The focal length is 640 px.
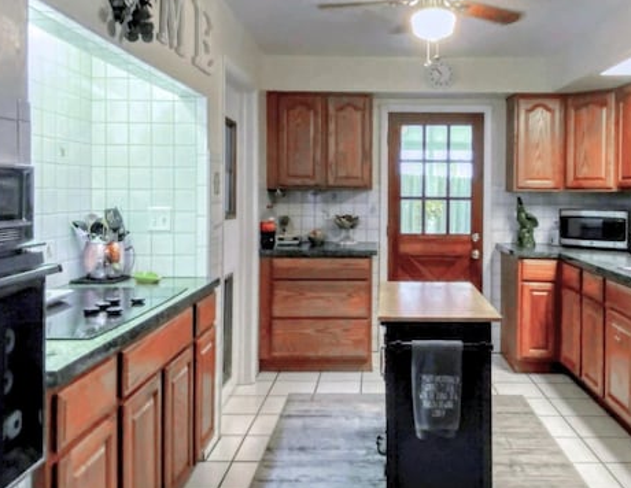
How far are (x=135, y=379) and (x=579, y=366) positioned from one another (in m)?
3.21

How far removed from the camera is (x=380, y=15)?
3863 millimetres

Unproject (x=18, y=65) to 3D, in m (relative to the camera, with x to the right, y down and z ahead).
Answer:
(-0.63, -0.38, 1.39)

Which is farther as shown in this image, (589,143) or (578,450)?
(589,143)

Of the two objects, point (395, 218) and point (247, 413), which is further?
point (395, 218)

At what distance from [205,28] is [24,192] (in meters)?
2.25

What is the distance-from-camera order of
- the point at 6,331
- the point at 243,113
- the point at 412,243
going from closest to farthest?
the point at 6,331 < the point at 243,113 < the point at 412,243

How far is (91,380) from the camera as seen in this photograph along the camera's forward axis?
179 cm

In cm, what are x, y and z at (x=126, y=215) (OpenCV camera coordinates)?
(-93, -14, 322)

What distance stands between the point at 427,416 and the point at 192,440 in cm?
112

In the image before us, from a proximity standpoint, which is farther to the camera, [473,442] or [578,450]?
[578,450]

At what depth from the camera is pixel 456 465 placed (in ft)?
8.14

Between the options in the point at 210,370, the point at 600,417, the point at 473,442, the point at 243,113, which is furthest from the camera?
the point at 243,113

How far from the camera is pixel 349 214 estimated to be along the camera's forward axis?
18.1ft

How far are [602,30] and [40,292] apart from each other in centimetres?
386

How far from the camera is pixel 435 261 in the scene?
552cm

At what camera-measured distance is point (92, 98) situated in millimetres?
3160

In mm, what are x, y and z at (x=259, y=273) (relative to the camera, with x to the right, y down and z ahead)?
(-418, 223, 4873)

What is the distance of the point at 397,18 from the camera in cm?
392

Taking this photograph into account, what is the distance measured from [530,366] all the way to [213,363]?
107 inches

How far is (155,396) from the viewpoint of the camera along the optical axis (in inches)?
93.0

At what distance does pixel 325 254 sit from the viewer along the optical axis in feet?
16.0

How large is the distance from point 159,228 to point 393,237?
2714 millimetres
